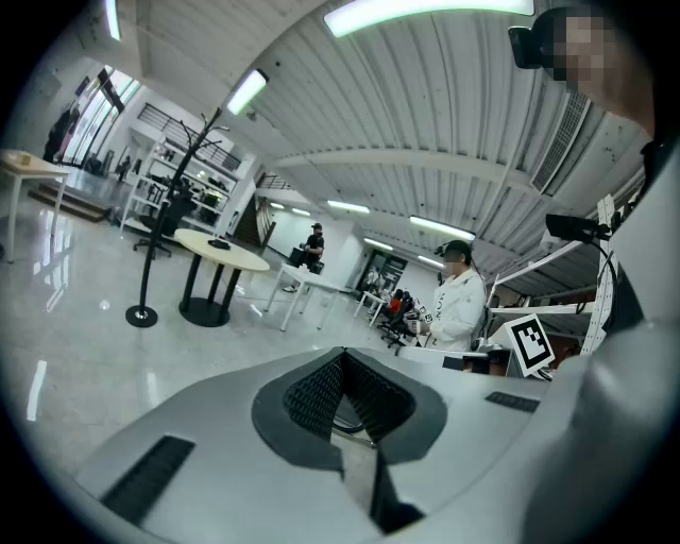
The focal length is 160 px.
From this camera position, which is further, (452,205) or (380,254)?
(380,254)

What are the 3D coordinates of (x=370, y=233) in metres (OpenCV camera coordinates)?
(1.079, -1.373, 5.960)

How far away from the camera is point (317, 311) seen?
3305 millimetres

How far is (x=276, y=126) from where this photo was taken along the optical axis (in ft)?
7.42

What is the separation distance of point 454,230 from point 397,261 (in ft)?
11.49

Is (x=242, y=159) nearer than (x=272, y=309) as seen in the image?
No

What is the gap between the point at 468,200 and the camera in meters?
2.04

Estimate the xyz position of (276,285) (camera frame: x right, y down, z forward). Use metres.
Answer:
(-0.922, 0.226, 2.188)

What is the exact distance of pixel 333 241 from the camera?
5.93m

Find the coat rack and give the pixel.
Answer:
(155, 231)

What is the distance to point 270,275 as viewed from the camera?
14.061 ft

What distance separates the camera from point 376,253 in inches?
239.65

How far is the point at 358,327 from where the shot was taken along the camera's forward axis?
11.478 feet

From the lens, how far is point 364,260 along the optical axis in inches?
245.01

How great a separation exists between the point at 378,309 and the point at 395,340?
85.2cm

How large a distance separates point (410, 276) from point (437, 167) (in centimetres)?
468.4

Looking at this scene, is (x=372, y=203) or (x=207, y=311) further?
(x=372, y=203)

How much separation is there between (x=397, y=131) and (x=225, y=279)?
341.8 cm
